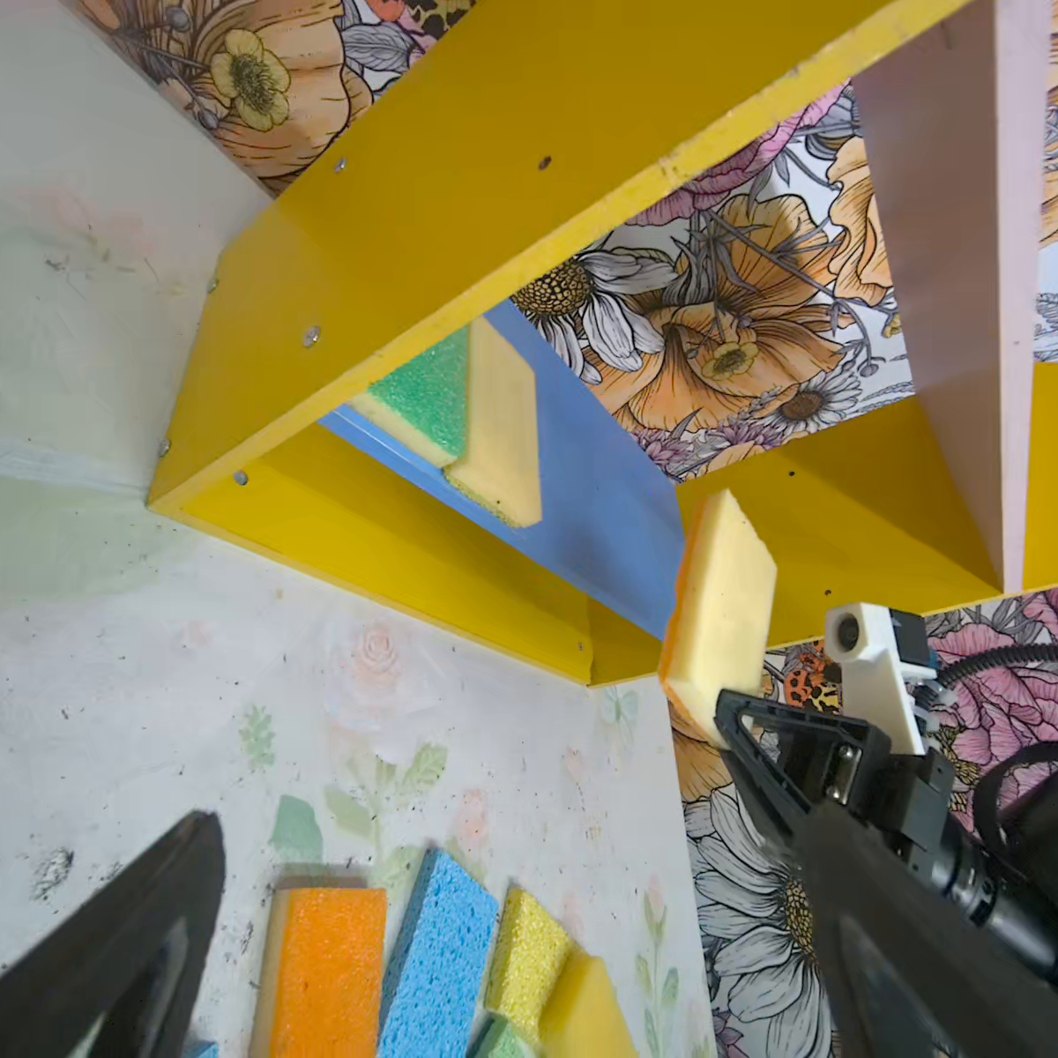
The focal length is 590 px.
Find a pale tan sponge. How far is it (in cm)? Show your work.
Pixel: (727, 575)
Endpoints: (697, 732), (745, 516)
Span in pixels = √((745 - 697)² + (732 - 516)²) = 221 px
Actual span ≈ 12.4 cm
Depth = focal length × actual span / span in pixels = 590 × 12.4 / 221 = 33.1 cm
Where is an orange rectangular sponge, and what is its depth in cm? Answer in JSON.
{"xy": [322, 967], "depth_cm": 31.6}
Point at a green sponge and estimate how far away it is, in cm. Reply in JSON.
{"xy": [416, 402], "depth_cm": 28.8}
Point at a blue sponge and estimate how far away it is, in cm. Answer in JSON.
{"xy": [440, 957], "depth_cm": 38.9}
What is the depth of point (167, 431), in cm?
35.4
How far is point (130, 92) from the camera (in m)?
0.407
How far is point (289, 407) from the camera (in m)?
0.269
